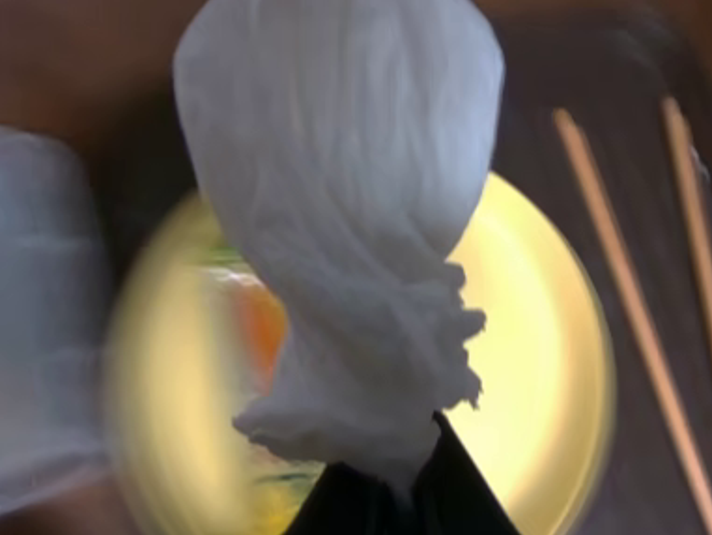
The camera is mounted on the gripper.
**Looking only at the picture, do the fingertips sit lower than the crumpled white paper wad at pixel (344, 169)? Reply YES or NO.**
YES.

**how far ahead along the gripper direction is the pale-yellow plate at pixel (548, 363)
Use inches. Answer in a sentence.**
The forward distance from the fingertips along the approach axis to the pale-yellow plate at pixel (548, 363) is 5.4 in.

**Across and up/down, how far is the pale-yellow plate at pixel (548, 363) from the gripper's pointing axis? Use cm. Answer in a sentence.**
The in-plane displacement from the gripper axis to the pale-yellow plate at pixel (548, 363) amounts to 6.7 cm right and 9.6 cm down.

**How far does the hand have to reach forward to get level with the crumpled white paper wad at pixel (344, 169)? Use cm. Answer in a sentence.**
Depth-wise, along the approach, the crumpled white paper wad at pixel (344, 169) lies in front of the fingers by 1.2 cm.

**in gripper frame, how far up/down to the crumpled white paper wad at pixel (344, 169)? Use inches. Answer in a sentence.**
The gripper's vertical error to the crumpled white paper wad at pixel (344, 169), expressed in its own frame, is 1.6 in up.

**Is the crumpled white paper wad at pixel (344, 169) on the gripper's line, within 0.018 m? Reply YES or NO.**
NO

